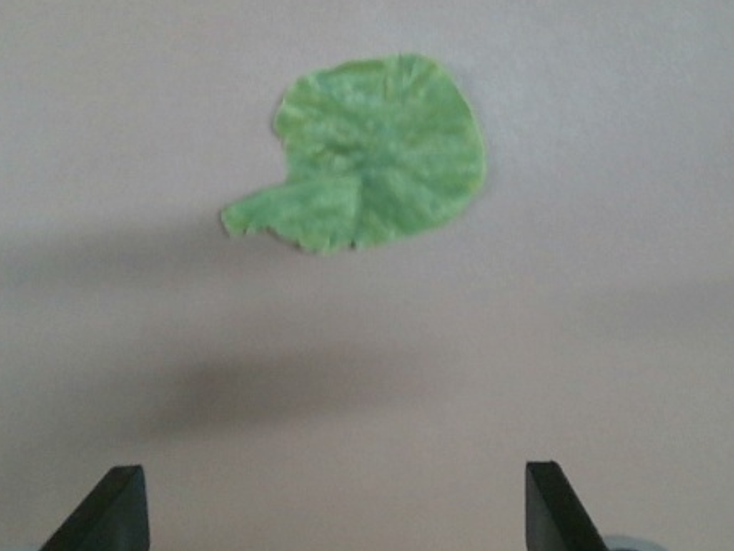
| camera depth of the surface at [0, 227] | 35.2cm |
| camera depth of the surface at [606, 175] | 36.1cm |
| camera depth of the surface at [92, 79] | 34.1cm |
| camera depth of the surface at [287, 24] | 34.0cm |
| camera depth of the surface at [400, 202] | 35.8cm |
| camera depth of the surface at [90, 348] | 36.5cm |
